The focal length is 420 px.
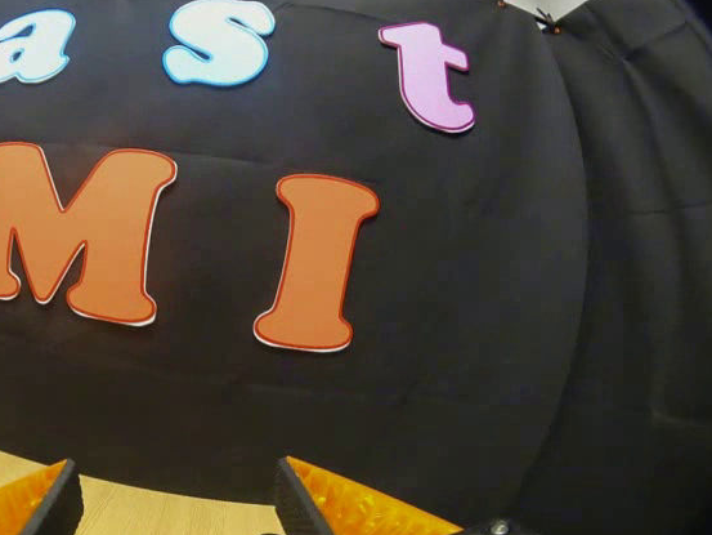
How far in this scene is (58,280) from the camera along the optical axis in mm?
520

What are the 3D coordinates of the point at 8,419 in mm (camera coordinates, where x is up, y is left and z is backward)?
(-309, 587, -512)

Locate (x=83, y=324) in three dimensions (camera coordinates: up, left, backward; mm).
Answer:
(-94, 405, -536)

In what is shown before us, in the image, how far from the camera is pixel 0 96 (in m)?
0.489

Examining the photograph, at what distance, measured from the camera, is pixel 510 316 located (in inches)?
27.87

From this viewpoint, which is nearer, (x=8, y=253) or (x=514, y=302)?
(x=8, y=253)

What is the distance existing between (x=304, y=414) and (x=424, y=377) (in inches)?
8.14

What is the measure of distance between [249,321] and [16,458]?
1.900ft

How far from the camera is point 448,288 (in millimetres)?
672

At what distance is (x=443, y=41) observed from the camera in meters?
0.681

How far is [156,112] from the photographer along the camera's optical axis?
1.811ft

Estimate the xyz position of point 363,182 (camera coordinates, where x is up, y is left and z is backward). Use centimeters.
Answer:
(14.0, -1.9, -62.6)

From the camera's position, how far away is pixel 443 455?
70.3cm

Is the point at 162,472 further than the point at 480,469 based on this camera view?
No

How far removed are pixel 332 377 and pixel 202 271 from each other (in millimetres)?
269

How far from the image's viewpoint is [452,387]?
0.690 metres

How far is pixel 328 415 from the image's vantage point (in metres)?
0.643

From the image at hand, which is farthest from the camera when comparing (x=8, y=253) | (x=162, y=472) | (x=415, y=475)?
(x=415, y=475)

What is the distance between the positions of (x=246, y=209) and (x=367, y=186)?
0.184 metres

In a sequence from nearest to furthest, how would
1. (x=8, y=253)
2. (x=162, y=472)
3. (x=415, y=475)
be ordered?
(x=8, y=253) → (x=162, y=472) → (x=415, y=475)

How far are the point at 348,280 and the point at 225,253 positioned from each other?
184mm

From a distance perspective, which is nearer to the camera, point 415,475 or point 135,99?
point 135,99

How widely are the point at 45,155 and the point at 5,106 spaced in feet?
0.508
